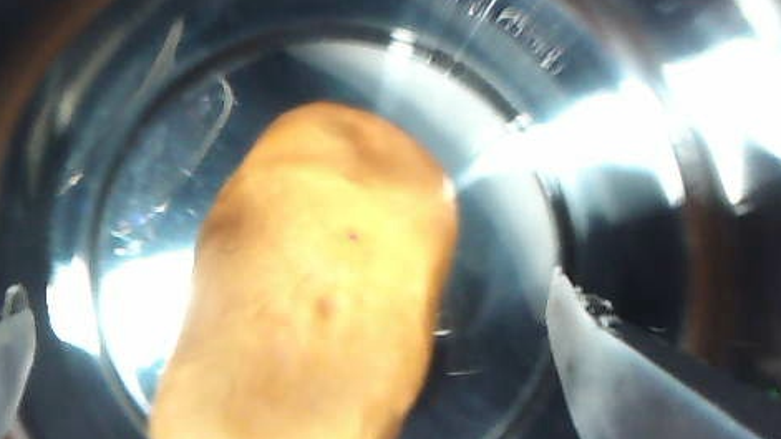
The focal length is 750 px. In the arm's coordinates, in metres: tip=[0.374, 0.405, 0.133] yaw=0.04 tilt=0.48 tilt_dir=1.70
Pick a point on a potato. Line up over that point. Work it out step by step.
Potato: pixel (307, 308)
Spot straight below the gripper: (298, 303)
Gap right in the image ≈ 0.002 m
Gap up in the image ≈ -0.001 m
Image right, in the arm's axes = (cos(yaw), sin(yaw)) = (cos(0.04), sin(0.04)) = (0.999, 0.040)
Image up, in the arm's axes = (-sin(yaw), cos(yaw)) = (-0.040, 0.999)
Move = gap right × image right + gap up × image up = 0.002 × (0.999, 0.040) + (-0.001) × (-0.040, 0.999) = (0.002, -0.001) m
Target = tip + move = (0.374, 0.405) + (0.002, -0.001) = (0.376, 0.404) m
Length of the move = √(0.002² + (-0.001)²) = 0.002 m
Lined up before moving (within 0.02 m)? 0.002 < 0.02, so yes
